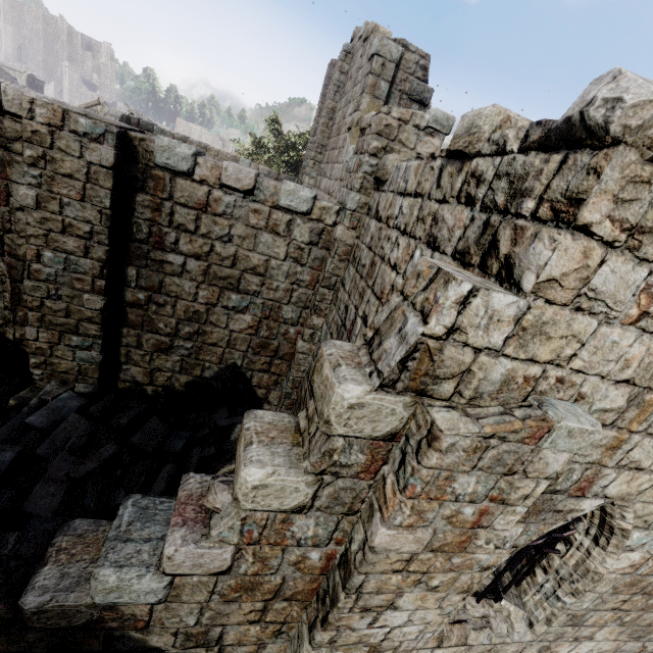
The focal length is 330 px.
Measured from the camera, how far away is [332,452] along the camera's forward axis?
2.61m

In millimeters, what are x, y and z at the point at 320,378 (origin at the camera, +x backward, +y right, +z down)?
(-2768, -48, 437)

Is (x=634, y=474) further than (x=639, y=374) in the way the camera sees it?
Yes

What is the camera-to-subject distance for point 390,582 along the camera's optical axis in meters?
3.03

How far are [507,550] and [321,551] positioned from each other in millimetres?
2327

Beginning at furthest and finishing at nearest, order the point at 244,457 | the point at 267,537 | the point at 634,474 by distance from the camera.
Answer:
the point at 634,474 > the point at 267,537 > the point at 244,457

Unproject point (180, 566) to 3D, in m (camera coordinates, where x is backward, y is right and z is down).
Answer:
(-2.91, -1.31, 2.14)

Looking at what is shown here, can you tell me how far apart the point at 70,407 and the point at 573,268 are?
812 centimetres

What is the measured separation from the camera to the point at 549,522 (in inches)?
147

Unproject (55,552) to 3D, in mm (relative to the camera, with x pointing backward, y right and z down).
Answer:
(-3195, -2651, 2212)

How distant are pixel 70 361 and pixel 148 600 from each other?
5563mm

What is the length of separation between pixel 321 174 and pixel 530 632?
1379cm

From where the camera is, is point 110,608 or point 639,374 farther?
point 110,608

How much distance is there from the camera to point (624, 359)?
2680 millimetres

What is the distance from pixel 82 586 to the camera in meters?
3.03

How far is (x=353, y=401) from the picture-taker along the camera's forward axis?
2.37m

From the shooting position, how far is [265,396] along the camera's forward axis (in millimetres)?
8406

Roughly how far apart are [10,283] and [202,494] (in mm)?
6235

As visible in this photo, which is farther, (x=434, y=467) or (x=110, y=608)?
(x=110, y=608)

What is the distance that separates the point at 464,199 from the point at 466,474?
2.49 metres

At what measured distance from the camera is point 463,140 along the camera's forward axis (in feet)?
10.9

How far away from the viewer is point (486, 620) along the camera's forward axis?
512 centimetres

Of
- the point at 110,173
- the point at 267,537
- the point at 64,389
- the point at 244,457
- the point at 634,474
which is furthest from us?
the point at 64,389
